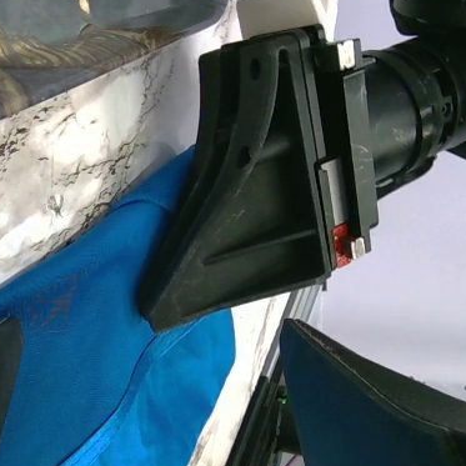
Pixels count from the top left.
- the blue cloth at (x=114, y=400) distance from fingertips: 5.9 cm.
